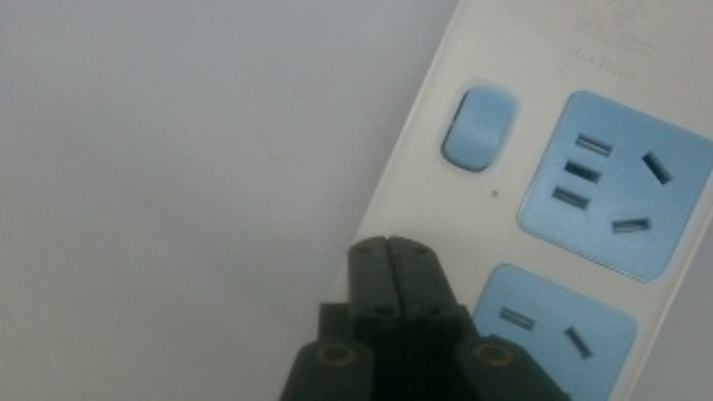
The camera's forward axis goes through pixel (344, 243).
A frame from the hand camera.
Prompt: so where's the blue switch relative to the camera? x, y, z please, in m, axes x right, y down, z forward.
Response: (0.031, -0.029, 0.109)

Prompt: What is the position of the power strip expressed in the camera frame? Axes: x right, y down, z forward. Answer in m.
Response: (0.057, -0.036, 0.107)

